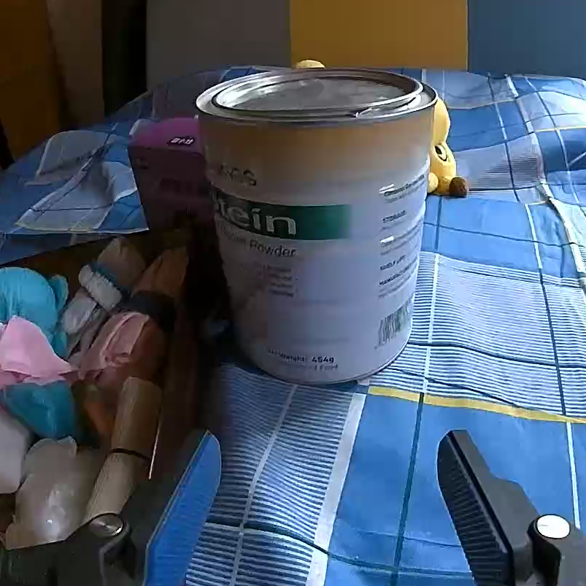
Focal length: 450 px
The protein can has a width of 11.0 centimeters.
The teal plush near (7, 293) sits 24.6 centimeters from the camera.
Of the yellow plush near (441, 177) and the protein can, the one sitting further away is the yellow plush.
